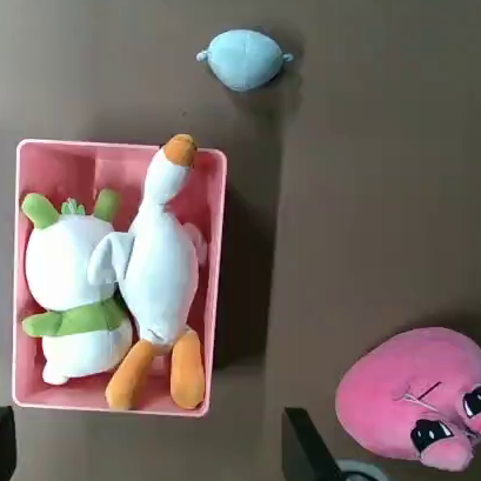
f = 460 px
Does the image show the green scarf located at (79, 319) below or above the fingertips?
above
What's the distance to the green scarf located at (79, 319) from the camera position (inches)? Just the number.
21.2
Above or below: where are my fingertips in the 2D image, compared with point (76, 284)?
below
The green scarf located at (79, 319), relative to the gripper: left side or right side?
left
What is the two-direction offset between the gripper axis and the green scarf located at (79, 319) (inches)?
left by 4.3; down by 2.7
